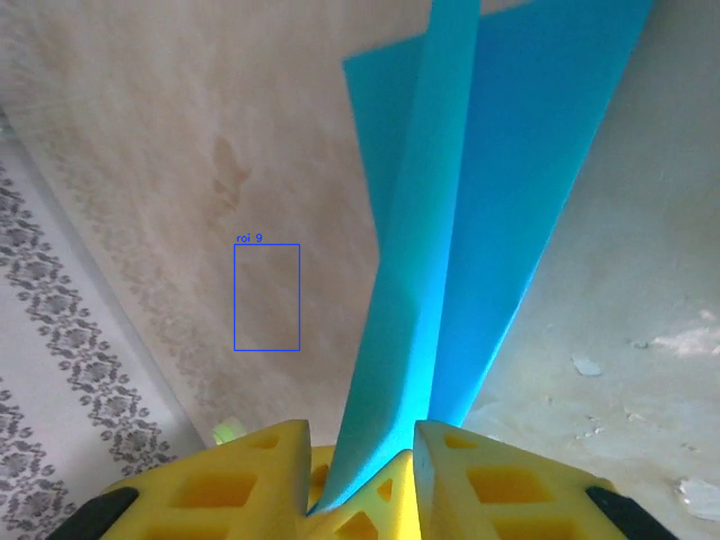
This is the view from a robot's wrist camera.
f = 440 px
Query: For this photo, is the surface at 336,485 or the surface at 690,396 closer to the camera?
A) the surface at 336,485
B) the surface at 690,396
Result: B
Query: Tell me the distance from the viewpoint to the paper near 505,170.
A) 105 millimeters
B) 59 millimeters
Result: A
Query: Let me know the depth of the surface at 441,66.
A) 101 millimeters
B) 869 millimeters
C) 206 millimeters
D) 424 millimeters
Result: A
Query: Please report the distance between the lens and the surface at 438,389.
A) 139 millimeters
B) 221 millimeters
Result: A
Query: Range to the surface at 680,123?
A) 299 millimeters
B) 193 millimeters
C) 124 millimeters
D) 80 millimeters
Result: D
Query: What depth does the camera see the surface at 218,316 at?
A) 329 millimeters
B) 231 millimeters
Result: A
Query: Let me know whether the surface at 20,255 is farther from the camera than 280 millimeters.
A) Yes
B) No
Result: A
